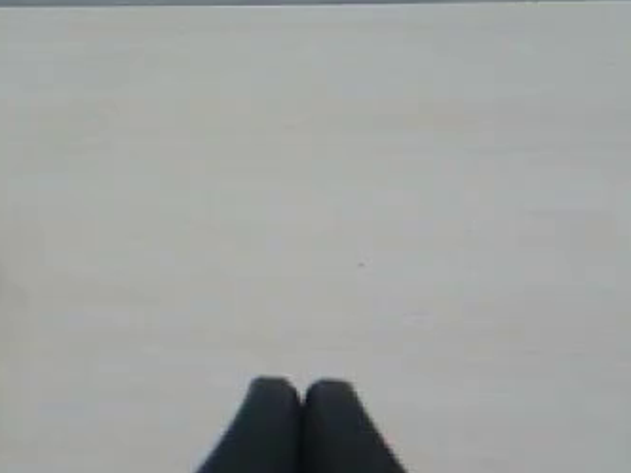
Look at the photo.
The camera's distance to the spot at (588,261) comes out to 43 cm.
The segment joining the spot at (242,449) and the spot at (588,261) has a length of 36 cm.
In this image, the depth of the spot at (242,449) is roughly 10 cm.
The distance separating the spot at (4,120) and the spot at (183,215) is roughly 16 cm.
